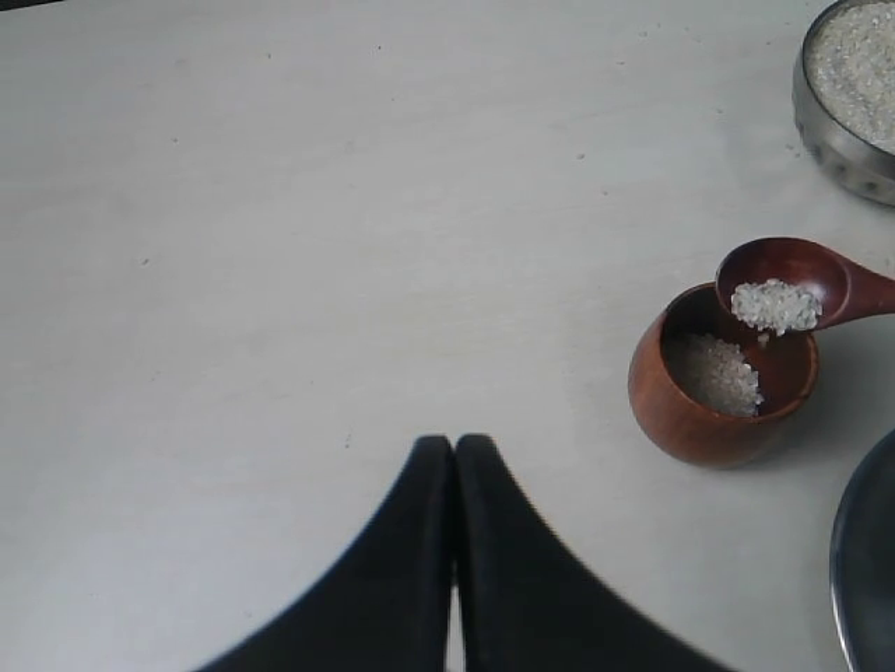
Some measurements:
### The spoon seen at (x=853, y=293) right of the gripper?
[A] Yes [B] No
[A] Yes

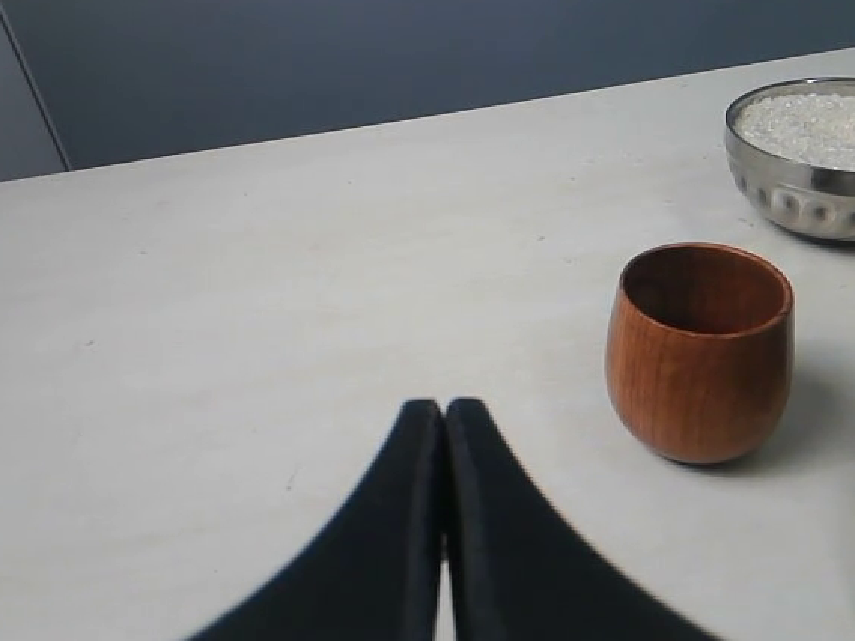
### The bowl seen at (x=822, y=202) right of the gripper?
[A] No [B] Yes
[B] Yes

